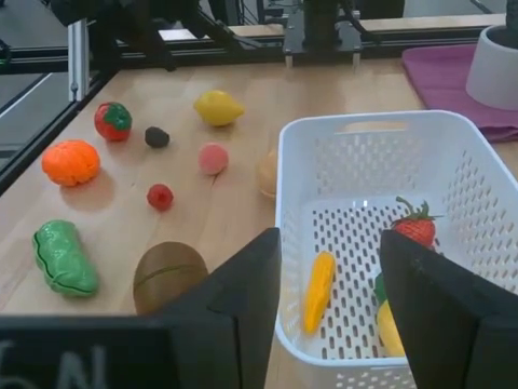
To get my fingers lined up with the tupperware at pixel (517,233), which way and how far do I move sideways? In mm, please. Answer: That's 128 millimetres to the right.
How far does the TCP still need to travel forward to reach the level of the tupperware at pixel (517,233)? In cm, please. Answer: The tupperware at pixel (517,233) is 10.4 centimetres ahead.
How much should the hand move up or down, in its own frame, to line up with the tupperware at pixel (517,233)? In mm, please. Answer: Shift 47 millimetres down.
